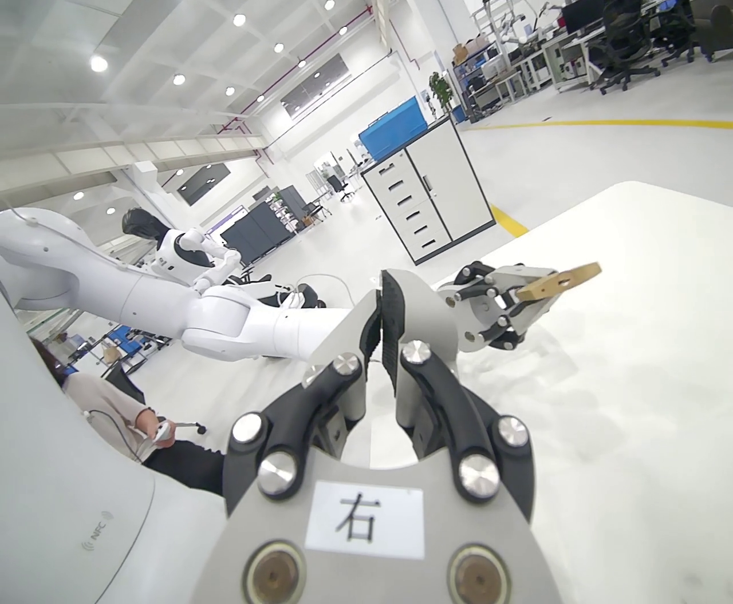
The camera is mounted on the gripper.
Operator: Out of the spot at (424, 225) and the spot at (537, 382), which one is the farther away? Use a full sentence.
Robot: Depth comparison of the spot at (424, 225) and the spot at (537, 382): the farther is the spot at (424, 225).
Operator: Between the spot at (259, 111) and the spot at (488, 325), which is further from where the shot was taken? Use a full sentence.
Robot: Between the spot at (488, 325) and the spot at (259, 111), the object deeper in the scene is the spot at (259, 111).
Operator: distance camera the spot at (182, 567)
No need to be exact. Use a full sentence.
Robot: The range from the camera to the spot at (182, 567) is 27 centimeters.
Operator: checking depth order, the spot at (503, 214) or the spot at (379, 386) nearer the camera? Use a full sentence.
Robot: Out of the spot at (503, 214) and the spot at (379, 386), closest to the camera is the spot at (379, 386).
